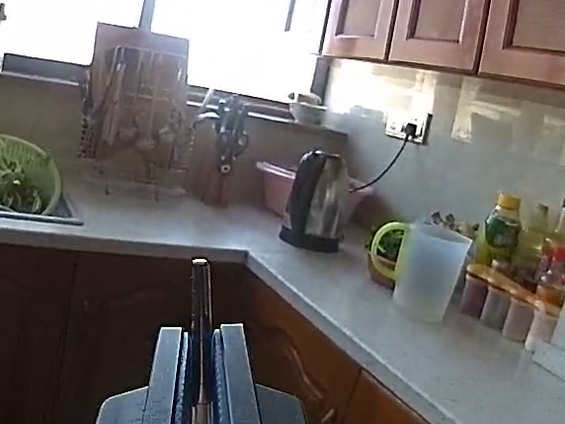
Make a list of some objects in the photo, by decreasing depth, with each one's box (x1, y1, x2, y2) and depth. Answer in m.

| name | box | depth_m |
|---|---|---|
| electric kettle | [280, 149, 351, 252] | 1.396 |
| spice jar | [459, 264, 491, 318] | 1.102 |
| spice jar | [481, 270, 516, 331] | 1.042 |
| clear plastic pitcher | [394, 223, 471, 322] | 1.042 |
| spice jar | [503, 286, 535, 343] | 0.992 |
| spice jar | [526, 298, 561, 349] | 0.927 |

